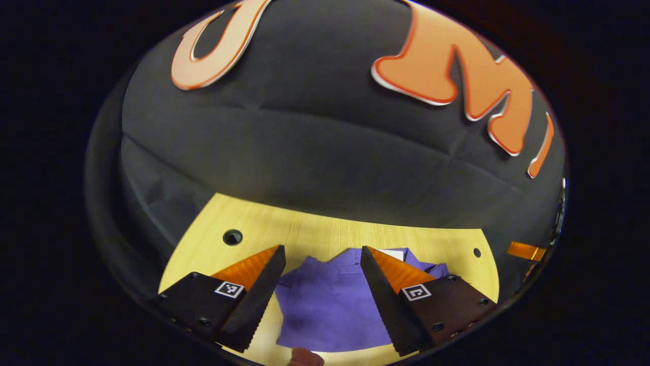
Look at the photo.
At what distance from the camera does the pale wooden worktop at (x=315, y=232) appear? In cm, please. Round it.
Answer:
42
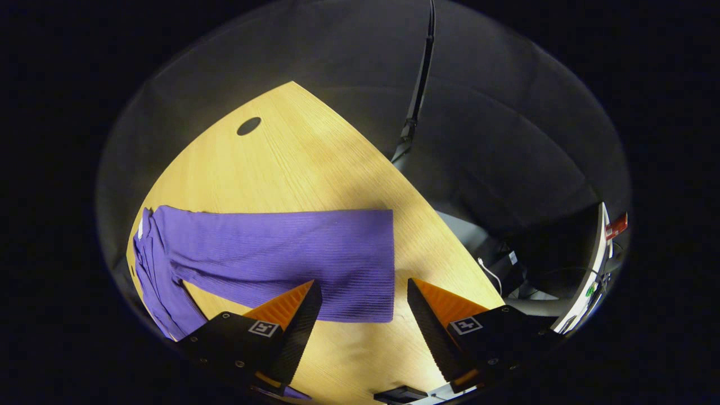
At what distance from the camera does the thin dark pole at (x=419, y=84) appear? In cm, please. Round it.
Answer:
43
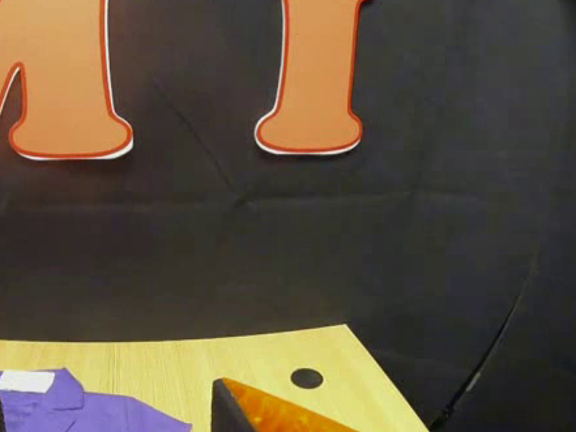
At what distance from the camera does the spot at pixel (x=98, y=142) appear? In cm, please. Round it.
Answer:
48
